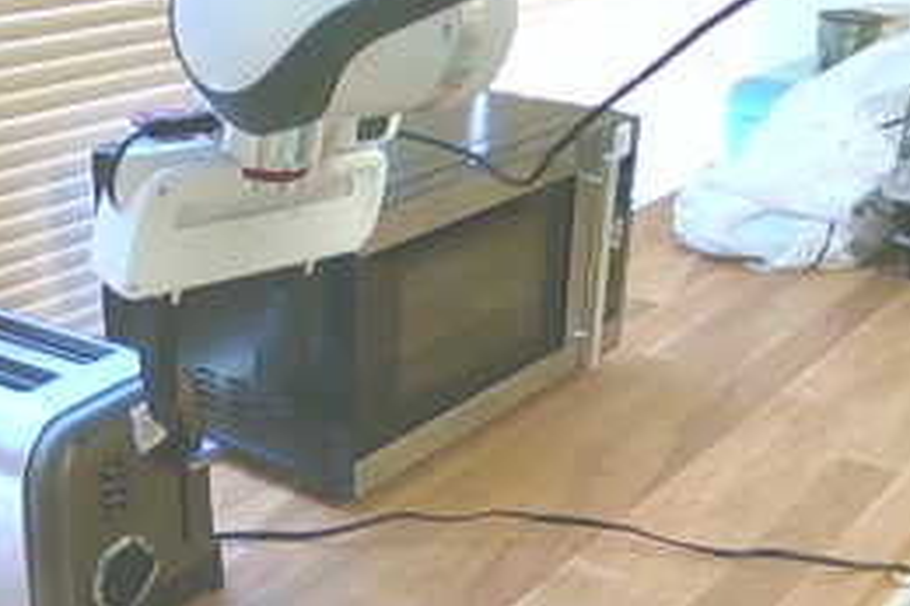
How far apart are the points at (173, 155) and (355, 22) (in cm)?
19.5
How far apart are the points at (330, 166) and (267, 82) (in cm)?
20.5
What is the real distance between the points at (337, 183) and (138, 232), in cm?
15.2
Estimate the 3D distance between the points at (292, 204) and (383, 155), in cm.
6.8
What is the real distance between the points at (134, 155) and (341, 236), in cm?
17.2
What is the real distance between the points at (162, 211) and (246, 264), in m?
0.082
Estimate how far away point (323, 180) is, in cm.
83.8
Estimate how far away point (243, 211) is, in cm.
80.1
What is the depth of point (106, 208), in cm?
76.0
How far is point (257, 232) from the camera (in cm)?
81.6
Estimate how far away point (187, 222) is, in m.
0.772
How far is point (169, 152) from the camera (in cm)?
75.6
